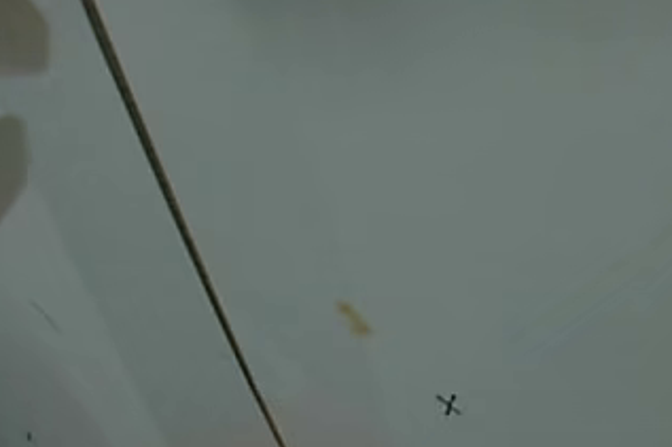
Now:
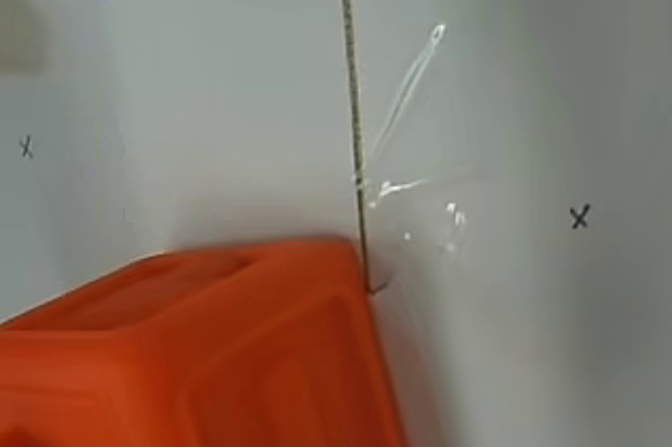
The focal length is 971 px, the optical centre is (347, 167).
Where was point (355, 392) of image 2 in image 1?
out of view
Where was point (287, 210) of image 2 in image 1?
out of view
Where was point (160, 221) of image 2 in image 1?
out of view
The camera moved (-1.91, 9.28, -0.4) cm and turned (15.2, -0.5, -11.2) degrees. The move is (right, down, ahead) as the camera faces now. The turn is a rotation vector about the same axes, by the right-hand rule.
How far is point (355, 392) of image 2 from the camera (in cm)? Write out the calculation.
In image 1: out of view, so can't triangulate
Depth by eye ≈ 12.7 cm
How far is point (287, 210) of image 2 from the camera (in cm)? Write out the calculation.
In image 1: out of view, so can't triangulate
Depth by eye ≈ 13.8 cm
